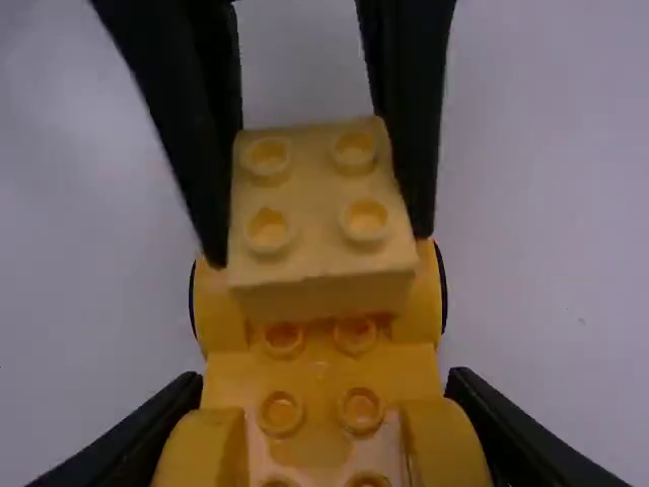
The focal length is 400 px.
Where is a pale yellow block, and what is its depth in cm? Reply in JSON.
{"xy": [322, 276], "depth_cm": 6.8}
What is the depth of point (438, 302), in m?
0.082
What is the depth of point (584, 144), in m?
0.152
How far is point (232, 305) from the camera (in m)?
0.081
